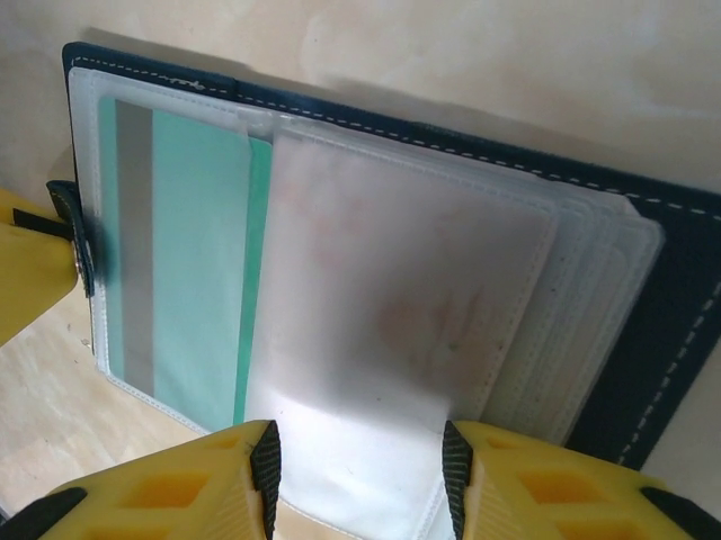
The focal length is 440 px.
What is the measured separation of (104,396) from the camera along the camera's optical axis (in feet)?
0.563

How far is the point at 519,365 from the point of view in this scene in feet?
0.278

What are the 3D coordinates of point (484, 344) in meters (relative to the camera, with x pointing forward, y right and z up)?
(0.086, 0.024, -0.014)

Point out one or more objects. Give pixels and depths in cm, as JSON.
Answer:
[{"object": "white credit card", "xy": [361, 489], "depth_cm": 11.2}, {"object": "adjoining cloudy sleeve", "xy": [394, 282], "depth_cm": 8.9}]

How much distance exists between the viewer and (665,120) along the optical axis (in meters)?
0.068

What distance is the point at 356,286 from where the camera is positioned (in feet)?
0.306

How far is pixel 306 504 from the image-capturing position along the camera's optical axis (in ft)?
0.406

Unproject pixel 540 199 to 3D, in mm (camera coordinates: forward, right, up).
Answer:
(76, 31, 13)

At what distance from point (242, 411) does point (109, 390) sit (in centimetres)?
7.8

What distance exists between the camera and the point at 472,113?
80 mm

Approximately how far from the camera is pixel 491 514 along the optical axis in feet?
0.213

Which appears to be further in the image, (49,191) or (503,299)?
(49,191)

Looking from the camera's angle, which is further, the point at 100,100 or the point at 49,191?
the point at 49,191

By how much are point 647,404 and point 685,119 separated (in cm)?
4.9

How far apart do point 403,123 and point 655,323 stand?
0.189ft

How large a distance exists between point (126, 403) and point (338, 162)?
0.133 m

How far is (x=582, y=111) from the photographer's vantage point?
0.073m

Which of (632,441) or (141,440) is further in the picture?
(141,440)
